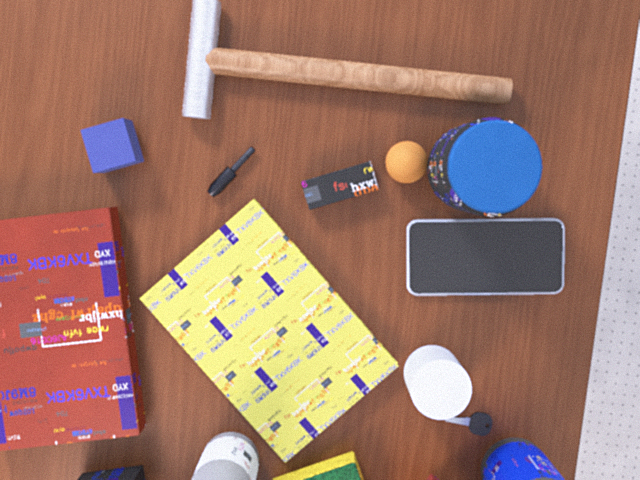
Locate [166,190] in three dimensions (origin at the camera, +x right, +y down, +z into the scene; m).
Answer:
(-0.150, -0.048, 0.883)

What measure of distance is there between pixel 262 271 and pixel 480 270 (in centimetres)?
21.1

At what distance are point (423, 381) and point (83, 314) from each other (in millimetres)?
325

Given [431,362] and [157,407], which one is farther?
[157,407]

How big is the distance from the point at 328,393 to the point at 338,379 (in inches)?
0.66

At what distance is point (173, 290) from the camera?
873 millimetres

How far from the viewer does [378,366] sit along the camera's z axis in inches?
34.57

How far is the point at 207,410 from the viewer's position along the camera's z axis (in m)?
0.898

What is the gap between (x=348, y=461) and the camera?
0.872 m

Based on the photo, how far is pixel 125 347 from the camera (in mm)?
858

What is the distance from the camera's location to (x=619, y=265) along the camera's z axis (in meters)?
1.588

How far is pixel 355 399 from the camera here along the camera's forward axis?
0.881 meters

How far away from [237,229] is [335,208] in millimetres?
98

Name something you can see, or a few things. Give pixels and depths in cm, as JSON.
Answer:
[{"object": "plug", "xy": [228, 174], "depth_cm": 86.8}, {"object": "book", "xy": [269, 331], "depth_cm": 87.6}]

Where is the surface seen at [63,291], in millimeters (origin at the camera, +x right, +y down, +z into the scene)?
(-242, 49, 855)

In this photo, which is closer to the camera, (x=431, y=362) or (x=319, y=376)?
(x=431, y=362)

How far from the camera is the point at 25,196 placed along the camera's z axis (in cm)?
88.3
